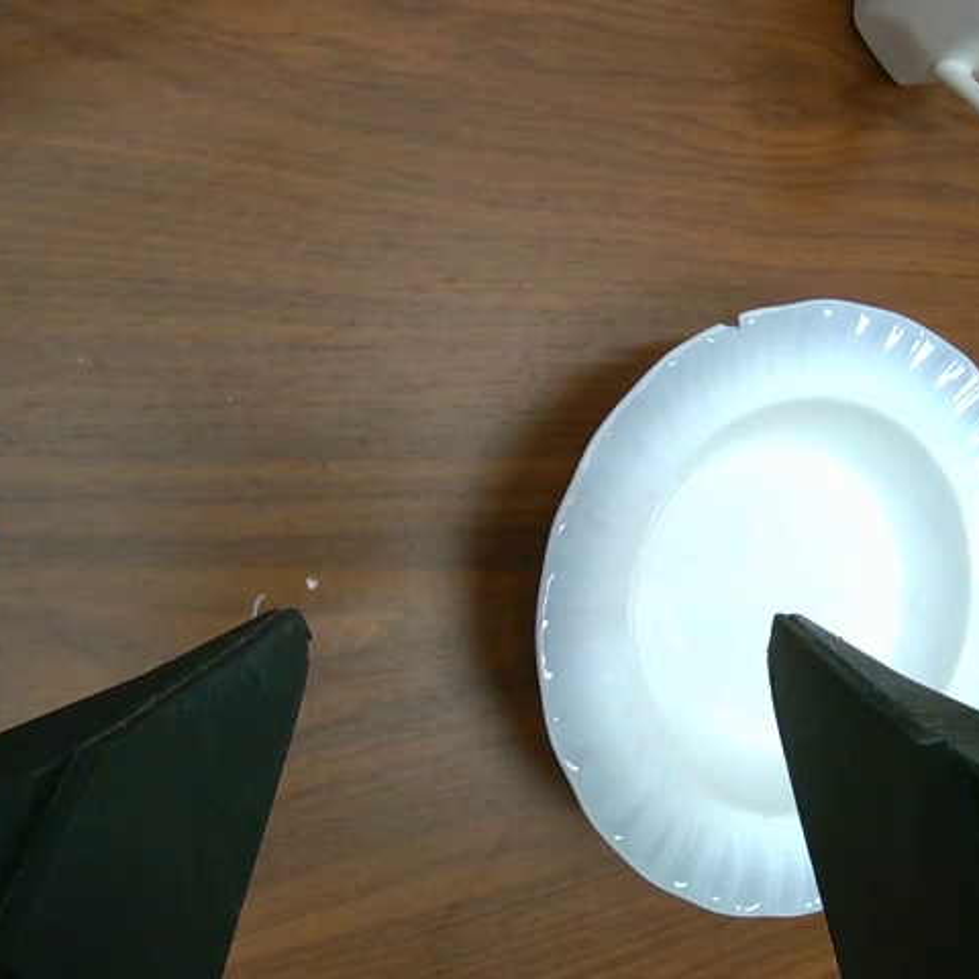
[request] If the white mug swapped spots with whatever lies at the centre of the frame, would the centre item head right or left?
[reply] Right.
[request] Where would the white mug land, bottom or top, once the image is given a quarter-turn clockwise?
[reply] Bottom.
